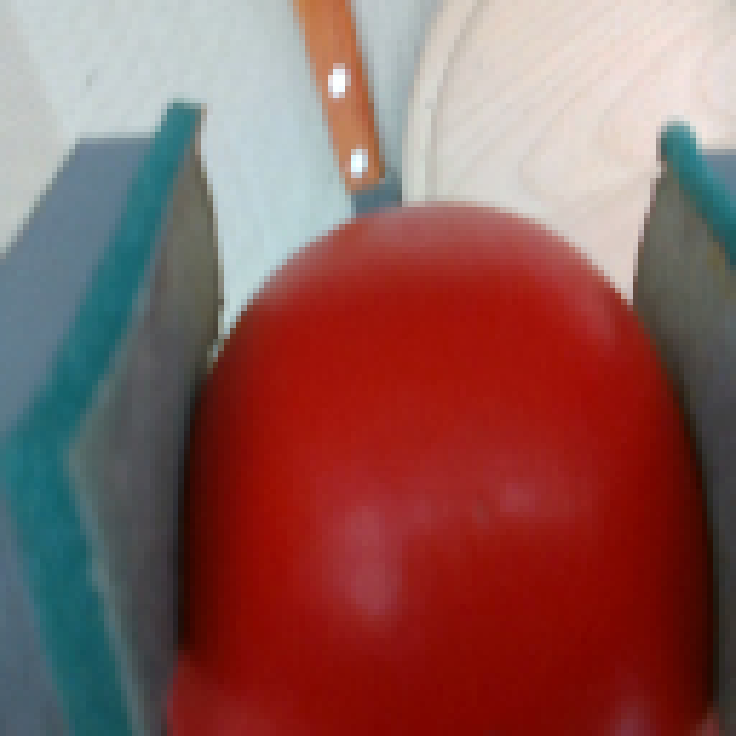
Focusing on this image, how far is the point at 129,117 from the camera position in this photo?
24.3 centimetres

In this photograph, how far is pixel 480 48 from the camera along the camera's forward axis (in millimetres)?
224

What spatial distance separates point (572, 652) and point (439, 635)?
0.01 m

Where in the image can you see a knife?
(336,83)

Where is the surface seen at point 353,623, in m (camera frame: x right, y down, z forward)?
(-0.001, 0.014, 0.053)

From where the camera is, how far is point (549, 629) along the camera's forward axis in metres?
0.05

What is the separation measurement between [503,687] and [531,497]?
1.1 centimetres

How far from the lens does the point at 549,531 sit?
0.176 feet

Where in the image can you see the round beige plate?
(560, 100)

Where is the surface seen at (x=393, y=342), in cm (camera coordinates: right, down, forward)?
(0.2, -0.2, 5.7)

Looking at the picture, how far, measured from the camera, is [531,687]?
0.05 meters

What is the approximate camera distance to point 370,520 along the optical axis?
53 mm

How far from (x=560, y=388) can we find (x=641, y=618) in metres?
0.01

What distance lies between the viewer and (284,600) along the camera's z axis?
5.5 centimetres

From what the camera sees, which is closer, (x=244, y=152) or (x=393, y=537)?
(x=393, y=537)

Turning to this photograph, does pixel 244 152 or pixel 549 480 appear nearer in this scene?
pixel 549 480

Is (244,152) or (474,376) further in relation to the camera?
(244,152)

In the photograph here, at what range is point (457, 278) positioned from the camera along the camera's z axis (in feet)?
0.20
